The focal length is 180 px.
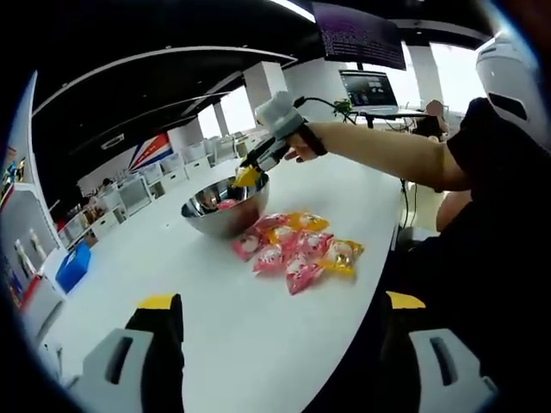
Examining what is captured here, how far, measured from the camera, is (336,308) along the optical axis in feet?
0.60

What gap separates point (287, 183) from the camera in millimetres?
559

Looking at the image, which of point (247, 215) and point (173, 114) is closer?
point (247, 215)

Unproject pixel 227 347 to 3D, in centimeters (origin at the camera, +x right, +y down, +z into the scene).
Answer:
(-6.4, 16.2, 16.1)

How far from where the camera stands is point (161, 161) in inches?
78.38

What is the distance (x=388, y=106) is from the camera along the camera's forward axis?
75.4cm

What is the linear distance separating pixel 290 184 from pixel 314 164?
0.19 meters

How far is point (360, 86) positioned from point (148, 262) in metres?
1.13

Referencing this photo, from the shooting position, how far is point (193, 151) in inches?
91.33

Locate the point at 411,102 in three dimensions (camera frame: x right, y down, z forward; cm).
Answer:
(286.5, -235.7, 269.7)

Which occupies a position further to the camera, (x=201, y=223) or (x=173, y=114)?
(x=173, y=114)

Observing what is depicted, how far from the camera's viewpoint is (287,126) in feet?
0.97

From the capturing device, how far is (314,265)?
8.92 inches

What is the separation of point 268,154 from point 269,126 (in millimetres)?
52

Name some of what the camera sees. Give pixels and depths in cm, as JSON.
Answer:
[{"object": "white table", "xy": [258, 335], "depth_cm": 17.2}]

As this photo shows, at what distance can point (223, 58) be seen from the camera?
104.80 inches

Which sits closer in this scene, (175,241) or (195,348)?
(195,348)
